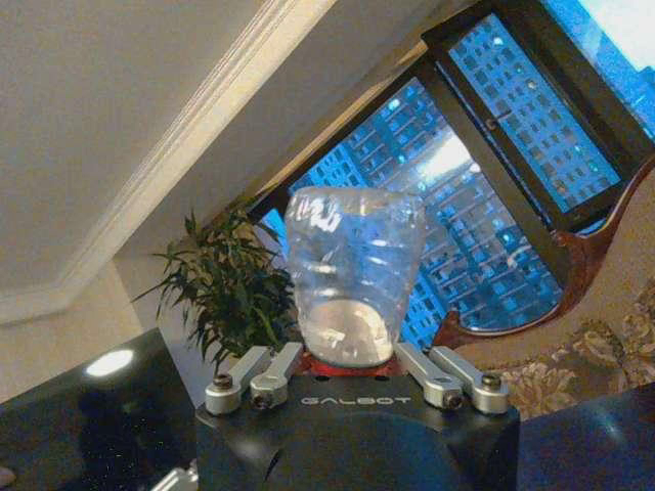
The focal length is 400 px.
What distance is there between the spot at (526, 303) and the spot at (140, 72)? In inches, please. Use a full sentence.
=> Between the spot at (526, 303) and the spot at (140, 72), the distance is 92.5 in.
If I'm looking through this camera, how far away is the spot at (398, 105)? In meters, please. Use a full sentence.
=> Seen from the camera, the spot at (398, 105) lies at a depth of 2.576 m.
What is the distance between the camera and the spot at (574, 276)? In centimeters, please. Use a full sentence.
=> The spot at (574, 276) is at a depth of 150.9 cm.
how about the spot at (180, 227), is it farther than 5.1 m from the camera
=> No.
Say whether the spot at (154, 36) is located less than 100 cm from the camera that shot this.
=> No.
